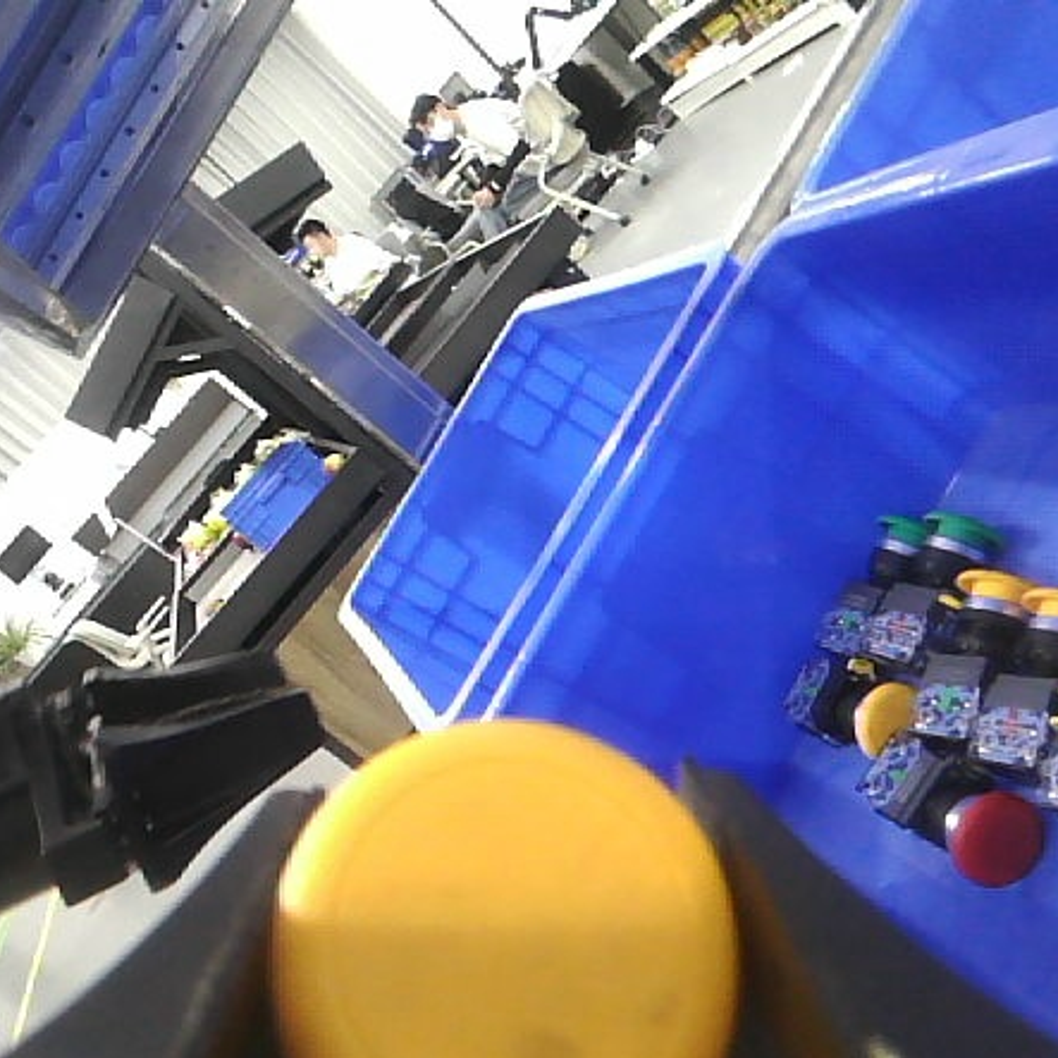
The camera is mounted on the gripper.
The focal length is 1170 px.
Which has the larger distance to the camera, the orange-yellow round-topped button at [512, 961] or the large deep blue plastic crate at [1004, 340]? The large deep blue plastic crate.
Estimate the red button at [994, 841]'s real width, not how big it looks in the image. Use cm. Approximately 4 cm.
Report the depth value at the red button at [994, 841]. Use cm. Approximately 45 cm.
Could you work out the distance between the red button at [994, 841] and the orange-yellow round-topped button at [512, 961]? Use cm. Approximately 42 cm.
